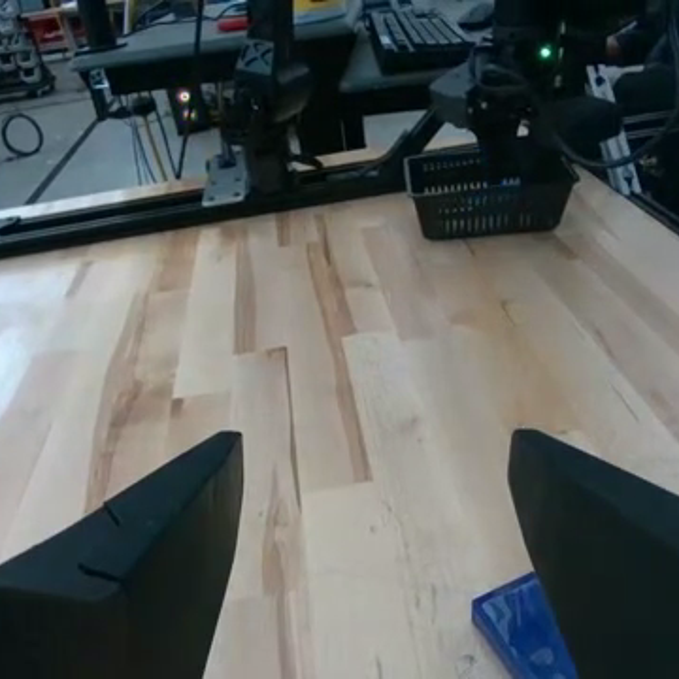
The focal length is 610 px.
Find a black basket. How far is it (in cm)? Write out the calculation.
Position in the image: (466, 208)
Endpoints: (409, 195), (576, 181)
Span in pixels = √((576 - 409)² + (195 - 181)²) = 168 px
Real span ≈ 15.1 cm
Depth = focal length × real span / span in pixels = 610 × 15.1 / 168 = 54.8 cm
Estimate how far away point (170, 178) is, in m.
1.176
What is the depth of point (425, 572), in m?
0.304
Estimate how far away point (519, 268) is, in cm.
53.2
